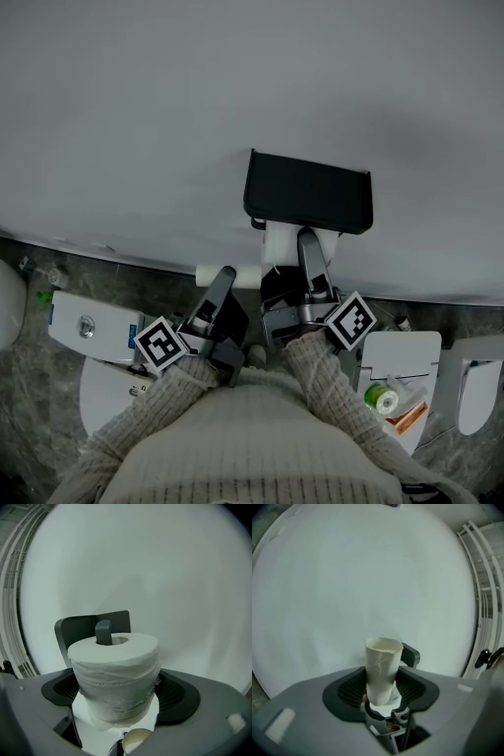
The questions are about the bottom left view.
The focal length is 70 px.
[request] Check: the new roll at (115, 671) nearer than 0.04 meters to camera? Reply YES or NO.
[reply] NO
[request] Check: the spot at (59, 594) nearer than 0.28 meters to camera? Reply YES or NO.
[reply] YES
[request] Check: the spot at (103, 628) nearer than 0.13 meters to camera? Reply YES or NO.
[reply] YES
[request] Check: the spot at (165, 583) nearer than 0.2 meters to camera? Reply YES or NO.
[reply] YES
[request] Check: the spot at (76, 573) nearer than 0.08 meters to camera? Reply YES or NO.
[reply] NO
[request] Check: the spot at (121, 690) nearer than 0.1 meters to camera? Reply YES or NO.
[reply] YES
